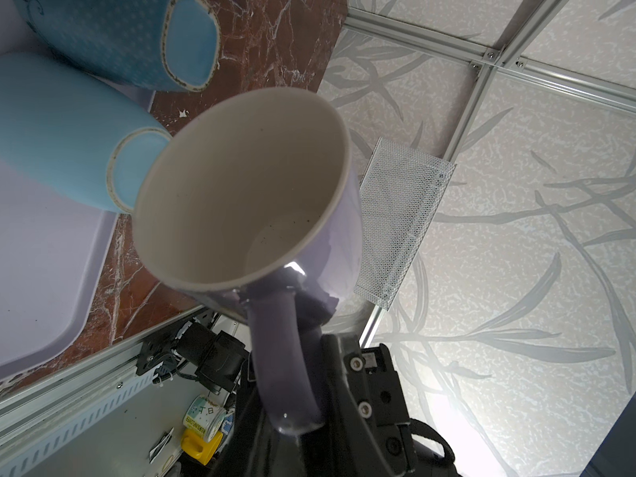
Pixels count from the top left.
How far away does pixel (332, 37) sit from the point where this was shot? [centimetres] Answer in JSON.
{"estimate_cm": 63.7}
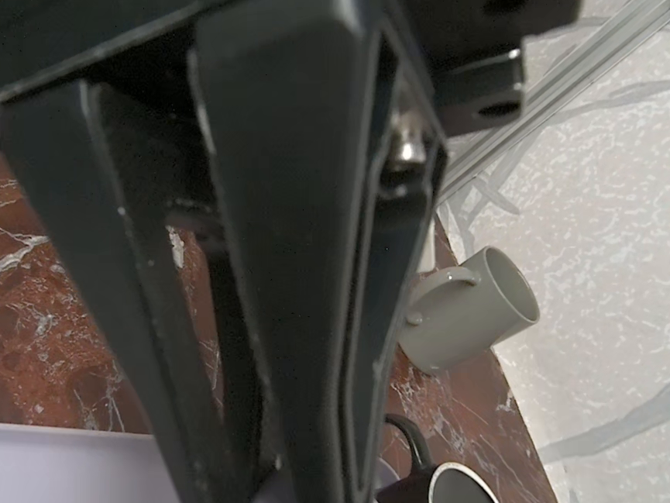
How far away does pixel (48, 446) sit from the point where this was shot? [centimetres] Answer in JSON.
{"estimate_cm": 24.4}
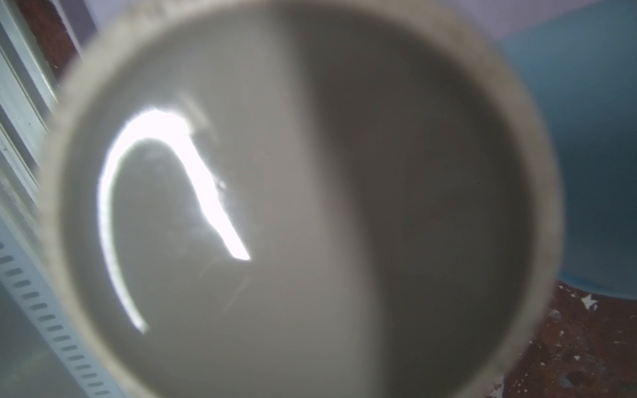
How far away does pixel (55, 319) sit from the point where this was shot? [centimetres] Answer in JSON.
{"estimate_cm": 19.2}
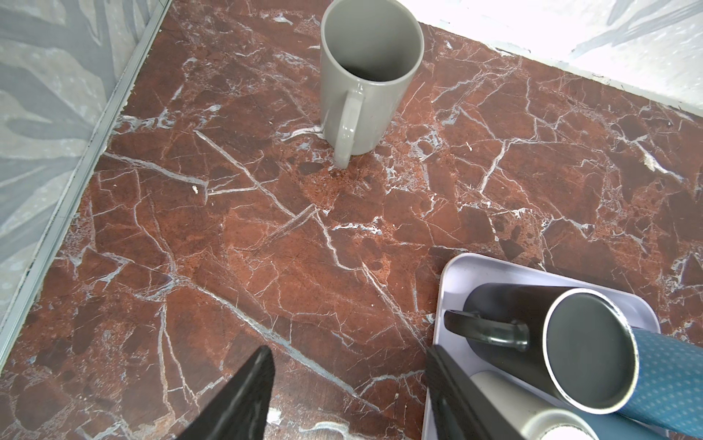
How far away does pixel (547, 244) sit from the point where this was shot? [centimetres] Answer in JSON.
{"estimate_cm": 30.3}
